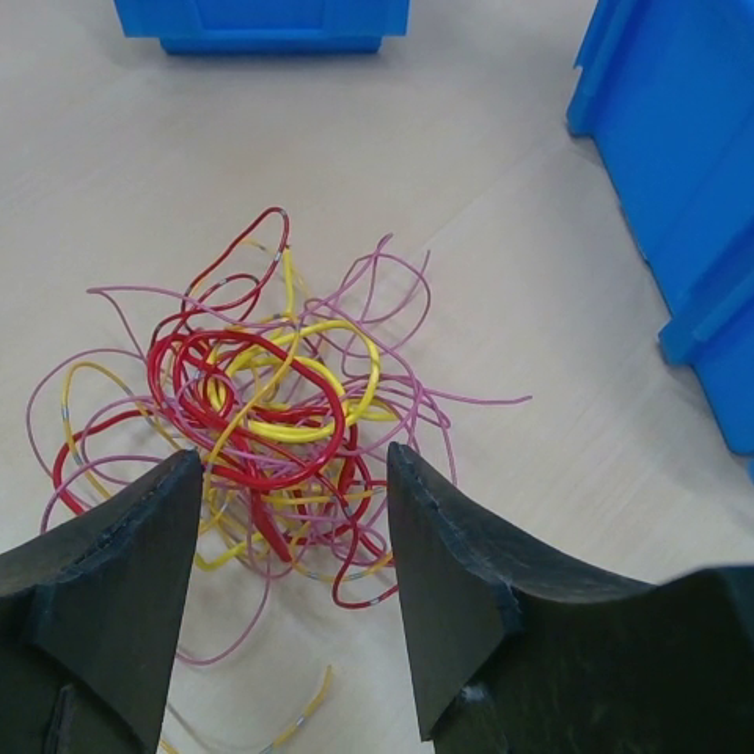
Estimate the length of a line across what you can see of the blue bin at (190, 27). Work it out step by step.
Real size ≈ 15.1 cm
Edges: (123, 27), (406, 27)
Size in pixels = 406 - 123 = 283 px
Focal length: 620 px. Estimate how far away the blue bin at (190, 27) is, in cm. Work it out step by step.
Depth = focal length * real size / size in pixels = 620 * 15.1 / 283 = 33.1 cm
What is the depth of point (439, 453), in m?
0.246
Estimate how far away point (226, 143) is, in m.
0.326
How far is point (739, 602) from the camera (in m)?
0.033
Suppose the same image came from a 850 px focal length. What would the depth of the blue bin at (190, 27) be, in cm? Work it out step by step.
Depth = focal length * real size / size in pixels = 850 * 15.1 / 283 = 45.4 cm
